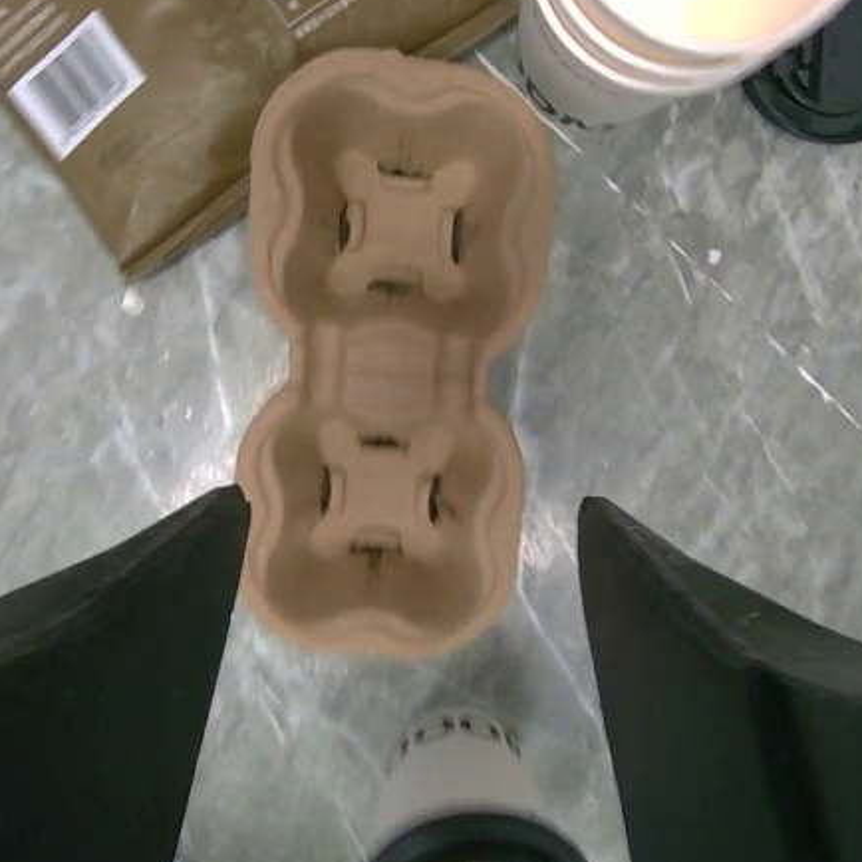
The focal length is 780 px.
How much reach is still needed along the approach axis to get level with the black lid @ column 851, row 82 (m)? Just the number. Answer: 0.249
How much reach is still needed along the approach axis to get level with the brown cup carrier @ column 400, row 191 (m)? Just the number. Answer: 0.186
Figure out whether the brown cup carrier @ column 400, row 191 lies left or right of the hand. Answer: left
